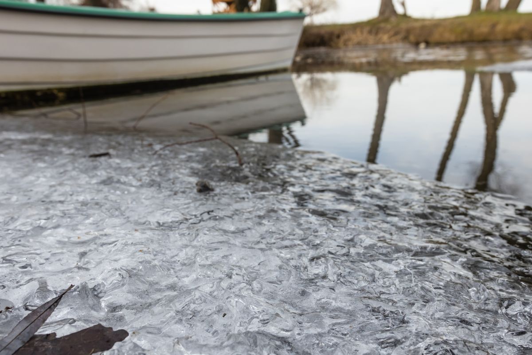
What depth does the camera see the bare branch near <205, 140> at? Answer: 110.5cm
